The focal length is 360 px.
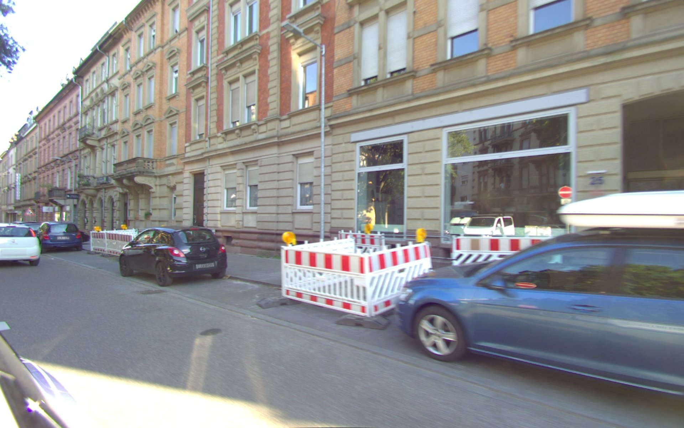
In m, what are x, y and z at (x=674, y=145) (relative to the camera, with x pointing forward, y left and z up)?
(9.60, -9.14, 1.76)

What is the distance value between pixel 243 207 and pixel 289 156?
3.61 m

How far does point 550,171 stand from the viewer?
1227 centimetres

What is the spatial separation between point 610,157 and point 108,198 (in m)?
31.4

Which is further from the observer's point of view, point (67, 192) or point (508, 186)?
point (67, 192)

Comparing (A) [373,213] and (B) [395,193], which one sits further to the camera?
(B) [395,193]

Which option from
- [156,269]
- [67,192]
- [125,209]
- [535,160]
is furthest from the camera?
[67,192]

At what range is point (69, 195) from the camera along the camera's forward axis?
109ft

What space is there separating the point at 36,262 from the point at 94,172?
2232 centimetres

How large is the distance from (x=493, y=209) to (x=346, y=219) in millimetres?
5936

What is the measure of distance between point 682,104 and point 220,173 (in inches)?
637

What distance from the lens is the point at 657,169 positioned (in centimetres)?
978

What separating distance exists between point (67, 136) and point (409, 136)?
4178cm

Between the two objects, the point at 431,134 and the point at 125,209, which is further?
the point at 125,209

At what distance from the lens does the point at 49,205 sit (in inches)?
1678

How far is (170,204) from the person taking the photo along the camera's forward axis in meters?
21.0

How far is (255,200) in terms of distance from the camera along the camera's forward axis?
50.6 ft

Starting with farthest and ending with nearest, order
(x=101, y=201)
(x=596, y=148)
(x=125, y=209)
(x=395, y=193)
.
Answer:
(x=101, y=201) > (x=125, y=209) > (x=395, y=193) > (x=596, y=148)

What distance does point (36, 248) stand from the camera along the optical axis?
39.5 feet

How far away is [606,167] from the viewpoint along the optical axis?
7082 mm

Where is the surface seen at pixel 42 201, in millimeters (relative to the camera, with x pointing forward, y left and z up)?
(42624, 35223, 1316)

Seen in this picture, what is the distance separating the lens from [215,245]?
9.42 meters

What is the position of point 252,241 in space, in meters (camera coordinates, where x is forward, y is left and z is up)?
(14.78, 3.49, -1.17)
